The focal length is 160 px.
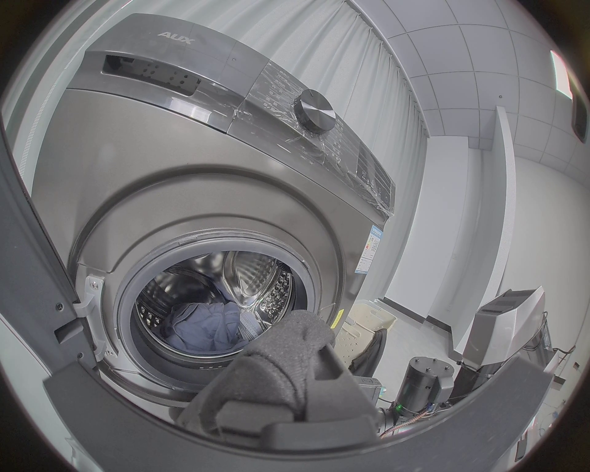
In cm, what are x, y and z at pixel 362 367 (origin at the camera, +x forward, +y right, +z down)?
(52.4, 28.5, 55.9)

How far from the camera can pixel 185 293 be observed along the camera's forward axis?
43.9 centimetres

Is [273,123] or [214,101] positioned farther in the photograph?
[273,123]

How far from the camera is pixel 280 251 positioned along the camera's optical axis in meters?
0.21

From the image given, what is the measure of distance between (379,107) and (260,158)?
1.57 m

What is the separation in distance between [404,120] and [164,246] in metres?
2.30

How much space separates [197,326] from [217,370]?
0.384 feet

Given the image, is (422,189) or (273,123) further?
(422,189)

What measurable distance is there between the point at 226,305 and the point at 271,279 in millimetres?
193

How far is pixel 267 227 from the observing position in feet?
0.66

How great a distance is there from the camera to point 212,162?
0.440ft

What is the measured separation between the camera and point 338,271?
30.0cm

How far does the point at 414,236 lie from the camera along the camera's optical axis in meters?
1.98

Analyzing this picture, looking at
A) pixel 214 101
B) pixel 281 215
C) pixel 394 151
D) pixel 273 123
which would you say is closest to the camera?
pixel 214 101

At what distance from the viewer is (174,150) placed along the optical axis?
112 millimetres

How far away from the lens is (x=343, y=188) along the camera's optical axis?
23.6 centimetres

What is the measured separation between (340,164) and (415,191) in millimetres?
2409

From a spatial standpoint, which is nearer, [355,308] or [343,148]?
[343,148]

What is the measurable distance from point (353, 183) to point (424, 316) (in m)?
2.45

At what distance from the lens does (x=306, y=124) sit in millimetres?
162

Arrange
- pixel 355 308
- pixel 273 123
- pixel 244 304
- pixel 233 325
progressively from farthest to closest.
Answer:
pixel 355 308, pixel 244 304, pixel 233 325, pixel 273 123

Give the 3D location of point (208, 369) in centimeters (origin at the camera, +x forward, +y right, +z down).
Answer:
(25.5, -18.6, 29.0)

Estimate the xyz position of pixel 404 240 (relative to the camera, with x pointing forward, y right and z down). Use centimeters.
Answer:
(201.9, 157.7, 7.3)
